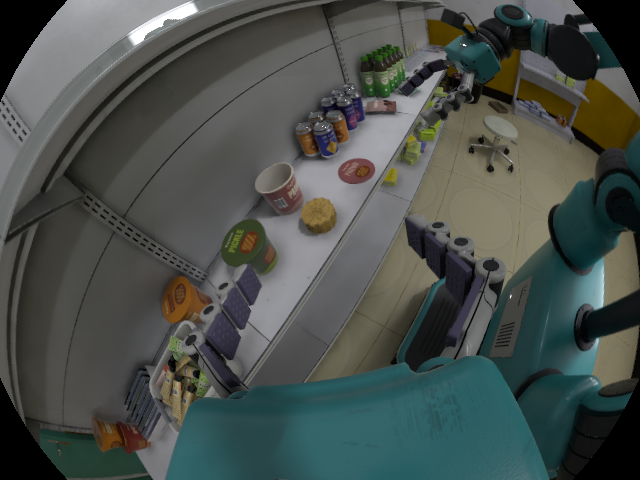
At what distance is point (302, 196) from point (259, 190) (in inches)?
5.12

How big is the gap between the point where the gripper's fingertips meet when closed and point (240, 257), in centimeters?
33.9

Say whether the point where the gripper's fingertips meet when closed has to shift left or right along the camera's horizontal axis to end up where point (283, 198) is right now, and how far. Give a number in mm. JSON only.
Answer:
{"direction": "left", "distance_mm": 100}

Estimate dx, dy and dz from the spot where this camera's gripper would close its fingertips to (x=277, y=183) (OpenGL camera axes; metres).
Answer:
(-0.133, 0.179, -0.453)

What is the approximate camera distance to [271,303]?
0.475 m

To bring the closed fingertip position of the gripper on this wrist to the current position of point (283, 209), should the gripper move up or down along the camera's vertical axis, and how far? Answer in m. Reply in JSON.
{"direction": "up", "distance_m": 0.094}

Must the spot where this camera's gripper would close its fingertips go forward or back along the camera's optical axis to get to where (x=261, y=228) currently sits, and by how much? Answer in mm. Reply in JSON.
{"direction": "forward", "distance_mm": 308}

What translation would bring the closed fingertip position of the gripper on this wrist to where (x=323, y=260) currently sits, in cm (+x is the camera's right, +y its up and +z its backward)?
(0.2, -3.8, -34.4)

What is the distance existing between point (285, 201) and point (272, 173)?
0.342ft

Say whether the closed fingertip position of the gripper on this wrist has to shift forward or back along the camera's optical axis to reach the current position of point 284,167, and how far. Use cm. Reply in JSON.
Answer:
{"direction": "forward", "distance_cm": 40.4}

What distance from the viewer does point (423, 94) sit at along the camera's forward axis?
0.756 metres

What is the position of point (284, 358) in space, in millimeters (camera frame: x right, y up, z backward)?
(-178, -594, -928)

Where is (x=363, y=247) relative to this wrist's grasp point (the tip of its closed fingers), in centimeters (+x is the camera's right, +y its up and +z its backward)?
(22.6, -3.0, -95.7)

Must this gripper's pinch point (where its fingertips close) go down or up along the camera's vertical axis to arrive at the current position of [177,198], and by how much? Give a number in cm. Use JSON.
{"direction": "up", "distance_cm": 11.0}

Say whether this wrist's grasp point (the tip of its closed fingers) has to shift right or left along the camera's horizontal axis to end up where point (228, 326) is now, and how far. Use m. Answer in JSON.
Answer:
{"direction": "left", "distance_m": 0.057}

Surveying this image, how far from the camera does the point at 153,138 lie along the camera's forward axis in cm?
31.0

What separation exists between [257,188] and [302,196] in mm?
133

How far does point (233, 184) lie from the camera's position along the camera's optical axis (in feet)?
1.774

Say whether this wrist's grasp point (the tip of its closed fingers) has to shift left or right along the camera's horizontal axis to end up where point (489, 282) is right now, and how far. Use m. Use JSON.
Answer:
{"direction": "right", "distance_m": 0.061}

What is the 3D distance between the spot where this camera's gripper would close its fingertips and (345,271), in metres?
0.942
